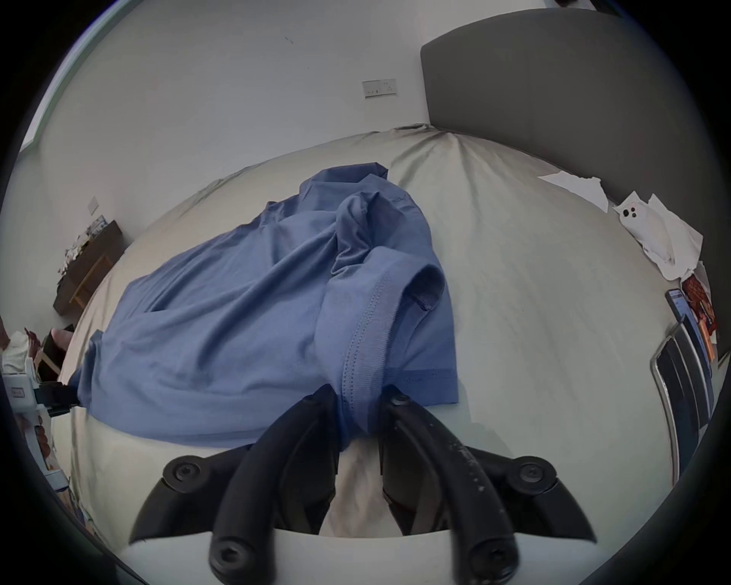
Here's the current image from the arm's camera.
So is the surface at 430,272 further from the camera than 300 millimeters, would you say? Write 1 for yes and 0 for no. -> 0
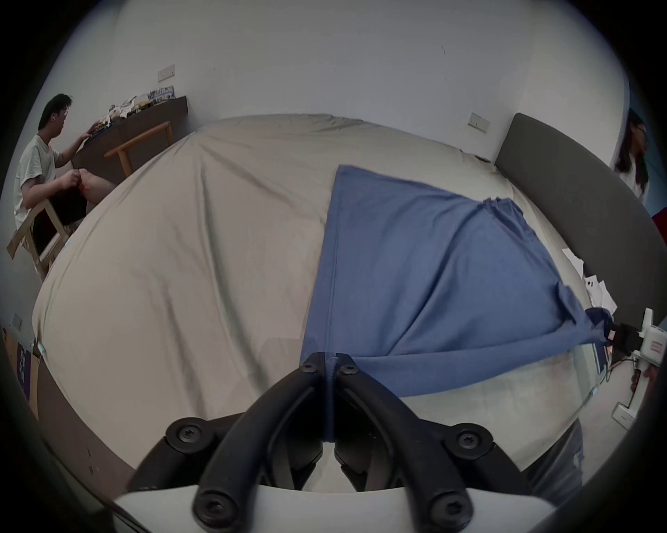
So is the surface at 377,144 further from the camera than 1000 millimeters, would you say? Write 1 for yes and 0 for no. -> 0
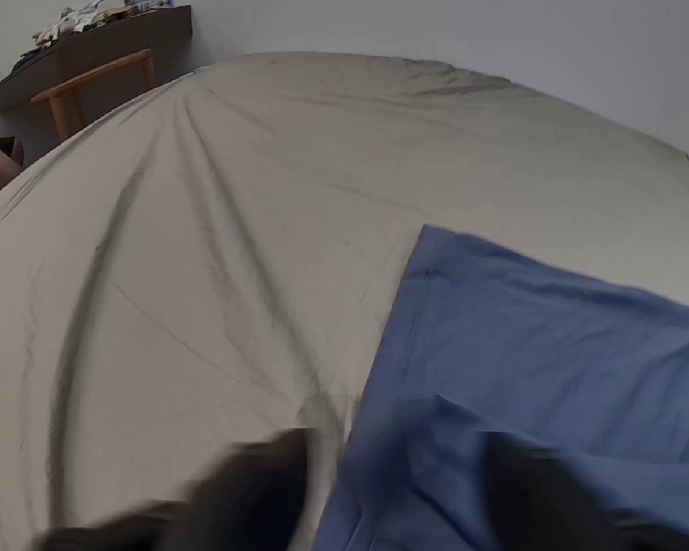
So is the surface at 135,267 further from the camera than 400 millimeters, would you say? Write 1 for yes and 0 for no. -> 0
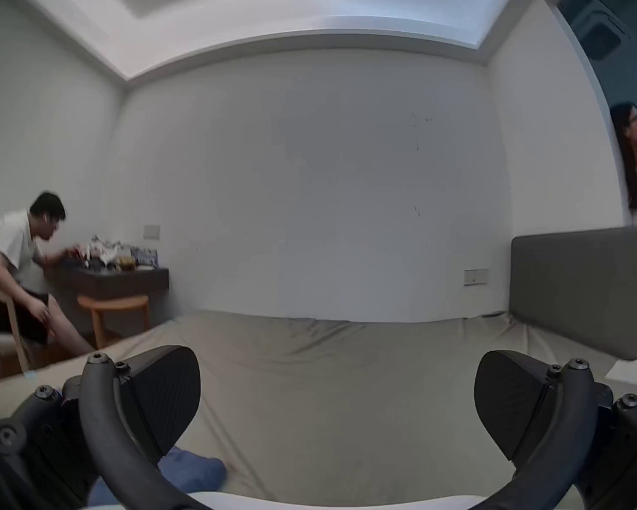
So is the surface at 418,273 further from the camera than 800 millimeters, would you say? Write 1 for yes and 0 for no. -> 1
